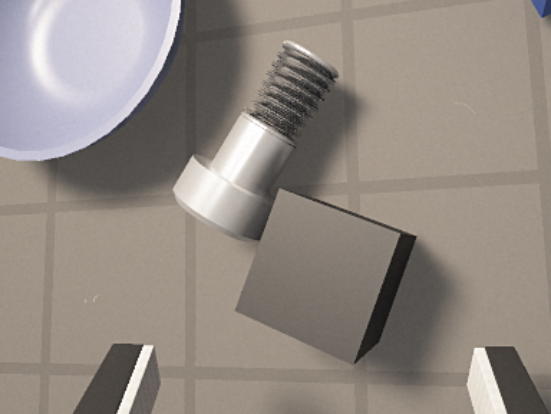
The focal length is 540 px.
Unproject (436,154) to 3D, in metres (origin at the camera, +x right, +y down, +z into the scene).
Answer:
(0.049, -0.016, 0.161)

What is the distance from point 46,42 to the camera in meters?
0.214

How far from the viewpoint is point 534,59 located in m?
0.152

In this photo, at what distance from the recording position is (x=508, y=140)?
15.3cm

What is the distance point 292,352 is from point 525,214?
83 millimetres

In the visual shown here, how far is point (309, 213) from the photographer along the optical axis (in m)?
0.139

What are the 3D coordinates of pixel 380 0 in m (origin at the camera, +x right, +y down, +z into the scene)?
(0.034, -0.067, 0.171)

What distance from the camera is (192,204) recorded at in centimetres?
15.5

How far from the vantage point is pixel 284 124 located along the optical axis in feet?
0.522

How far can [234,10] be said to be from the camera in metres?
0.190

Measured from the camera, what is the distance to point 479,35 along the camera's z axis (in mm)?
158

